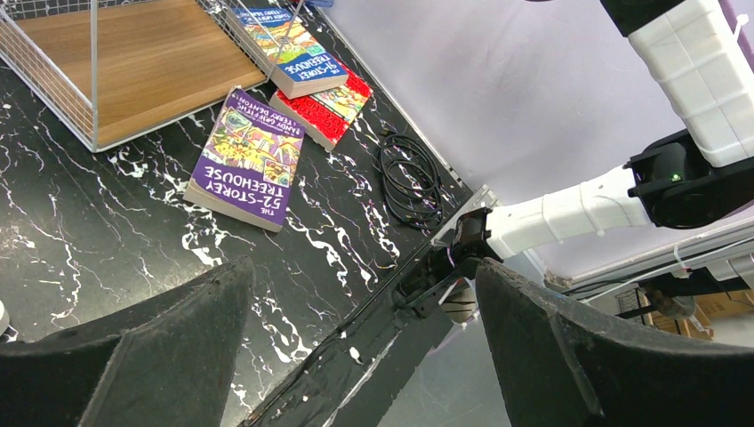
What's the minimum gripper opening that fits around the book at pixel (244, 171) in inches?
Answer: 5
I want to know how far the book at pixel (244, 171) is from the camera. I need it in inches.
Answer: 21
